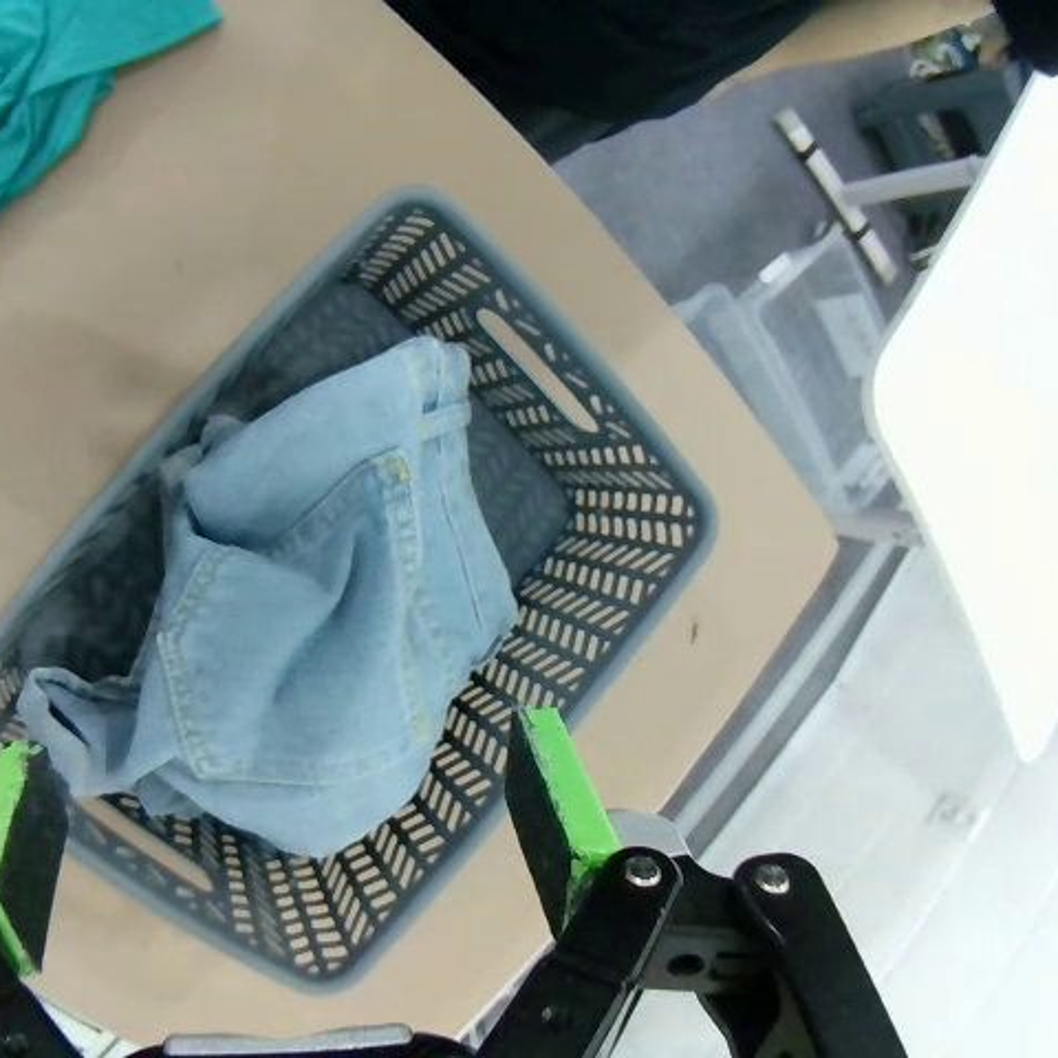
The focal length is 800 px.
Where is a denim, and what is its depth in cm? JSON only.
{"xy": [333, 600], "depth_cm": 30.7}
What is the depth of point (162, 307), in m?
0.389
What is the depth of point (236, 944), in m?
0.305
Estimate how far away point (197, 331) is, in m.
0.396
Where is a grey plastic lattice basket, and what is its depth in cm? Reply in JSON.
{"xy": [602, 549], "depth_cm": 42.6}
